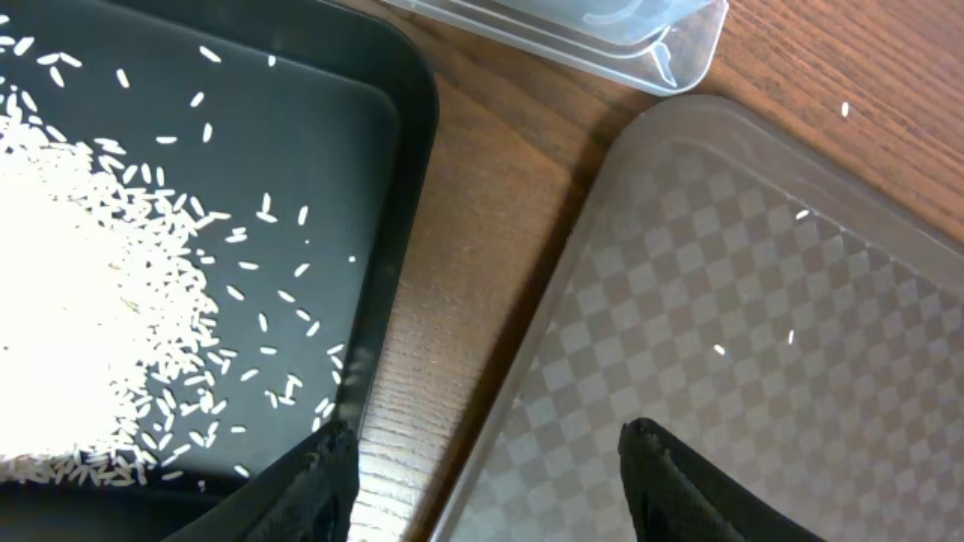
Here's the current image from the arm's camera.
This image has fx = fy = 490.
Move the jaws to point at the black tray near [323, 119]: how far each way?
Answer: Shift 5.9 cm to the left and 4.3 cm up.
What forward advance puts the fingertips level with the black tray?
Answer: It's 11.4 cm.
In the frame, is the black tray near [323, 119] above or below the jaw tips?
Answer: The black tray near [323, 119] appears above the jaw tips in the frame.
